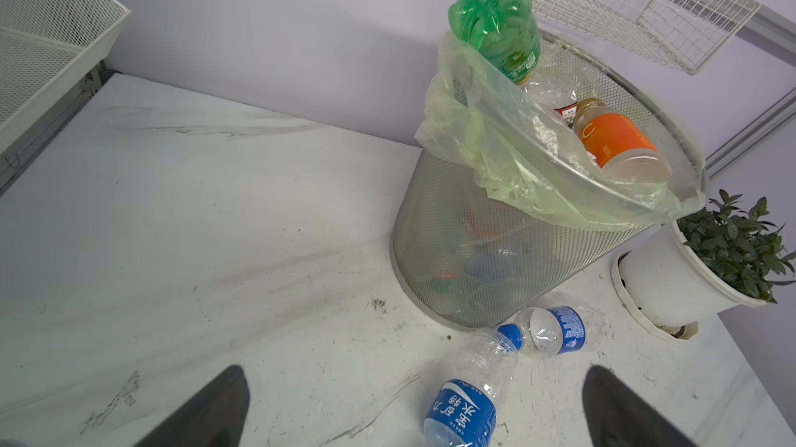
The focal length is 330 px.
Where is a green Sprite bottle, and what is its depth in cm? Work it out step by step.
Pixel: (491, 15)
Endpoints: (454, 34), (533, 16)
Size in pixels = √((533 − 454)² + (34 − 16)²) = 81 px
Real size ≈ 6.4 cm
Distance from the camera = focal length × real size ÷ size in pixels = 330 × 6.4 ÷ 81 = 26.1 cm
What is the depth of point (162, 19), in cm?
48.0
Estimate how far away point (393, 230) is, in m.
0.475
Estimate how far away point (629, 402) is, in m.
0.078
